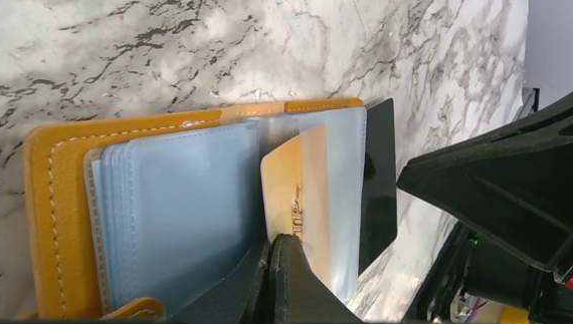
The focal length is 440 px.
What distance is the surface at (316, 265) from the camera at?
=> About 17.4cm.
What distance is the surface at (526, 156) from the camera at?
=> About 18.8cm.
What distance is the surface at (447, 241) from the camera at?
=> About 39.2cm.
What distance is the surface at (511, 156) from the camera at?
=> About 19.2cm.
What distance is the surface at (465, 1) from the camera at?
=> About 32.4cm.
